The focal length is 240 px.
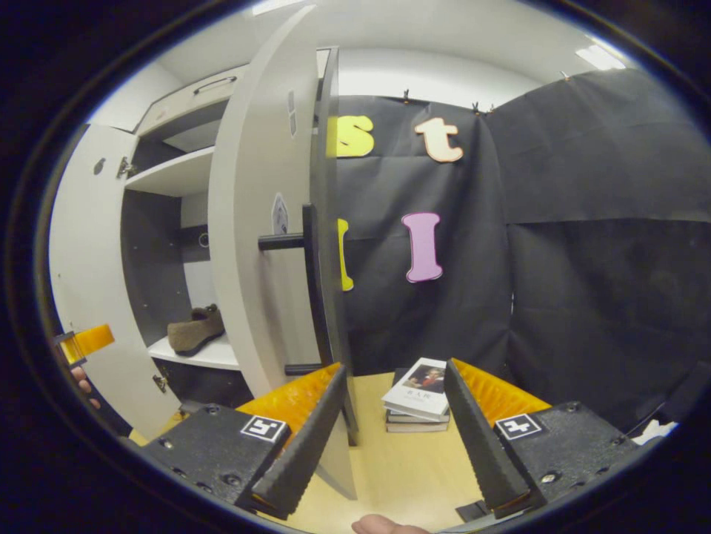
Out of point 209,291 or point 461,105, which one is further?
point 461,105

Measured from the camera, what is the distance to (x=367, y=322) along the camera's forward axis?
102.5 cm

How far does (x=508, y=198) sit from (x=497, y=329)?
0.731 m

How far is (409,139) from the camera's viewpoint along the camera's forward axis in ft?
3.012

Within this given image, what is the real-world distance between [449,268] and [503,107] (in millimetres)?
936

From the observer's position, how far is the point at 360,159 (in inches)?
37.14

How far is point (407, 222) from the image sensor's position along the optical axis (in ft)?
3.141

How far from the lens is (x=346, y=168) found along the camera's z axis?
94.8cm

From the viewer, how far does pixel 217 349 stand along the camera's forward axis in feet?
1.425

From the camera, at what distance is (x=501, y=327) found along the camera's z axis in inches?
38.93

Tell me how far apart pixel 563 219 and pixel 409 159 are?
0.701m

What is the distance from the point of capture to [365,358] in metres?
1.055

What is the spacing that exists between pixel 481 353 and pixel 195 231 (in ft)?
4.504

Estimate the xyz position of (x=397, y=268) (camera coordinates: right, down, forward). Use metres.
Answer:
(0.176, 0.005, 0.989)

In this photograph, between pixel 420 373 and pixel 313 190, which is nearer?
pixel 313 190

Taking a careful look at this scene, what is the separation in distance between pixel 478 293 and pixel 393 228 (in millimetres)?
517

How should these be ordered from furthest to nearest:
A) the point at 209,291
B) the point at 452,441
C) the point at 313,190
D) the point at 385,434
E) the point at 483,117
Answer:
the point at 483,117, the point at 209,291, the point at 385,434, the point at 452,441, the point at 313,190

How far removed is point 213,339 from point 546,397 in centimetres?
132.1

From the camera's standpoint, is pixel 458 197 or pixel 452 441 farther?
pixel 458 197

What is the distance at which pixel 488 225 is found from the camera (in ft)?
3.061

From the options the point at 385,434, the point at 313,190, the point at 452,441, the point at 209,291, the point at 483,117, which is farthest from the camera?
the point at 483,117

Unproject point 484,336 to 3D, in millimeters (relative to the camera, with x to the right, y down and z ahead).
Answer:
(635, 395, 1010)

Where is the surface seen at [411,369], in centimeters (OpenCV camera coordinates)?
(17.4, 38.2, 69.6)
